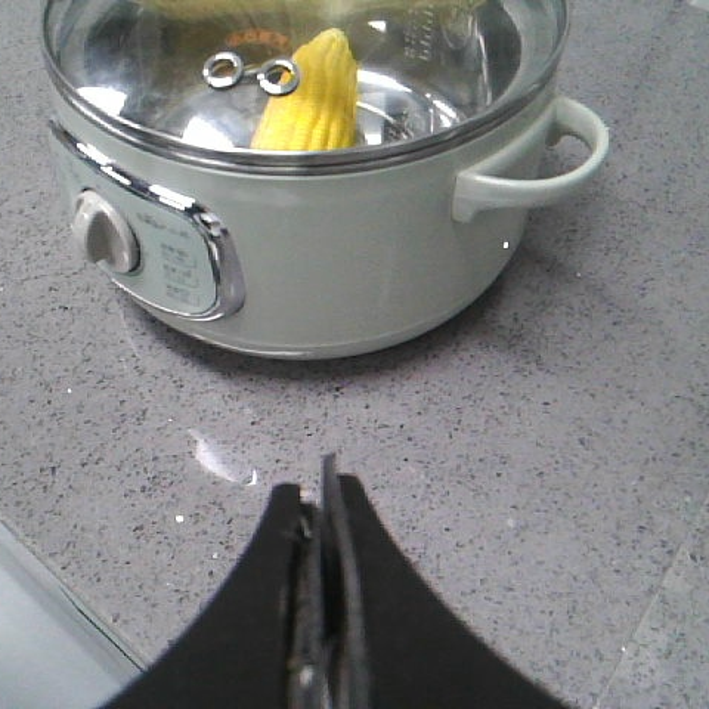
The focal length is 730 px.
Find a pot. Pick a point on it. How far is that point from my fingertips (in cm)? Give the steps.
Where the fingertips would meet: pixel (322, 537), depth ≈ 11.7 cm
Pot: pixel (303, 251), depth ≈ 29.8 cm
Forward = object depth − fingertip depth = 29.8 − 11.7 = 18.1 cm
Right of the fingertips ≈ -0.3 cm
Down from the fingertips ≈ -6.7 cm
Straight-line distance = √(forward² + right² + down²) = √(18.1² + (-0.3)² + (-6.7)²) = 19.3 cm
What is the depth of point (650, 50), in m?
0.565
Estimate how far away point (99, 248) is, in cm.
32.3
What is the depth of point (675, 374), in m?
0.373
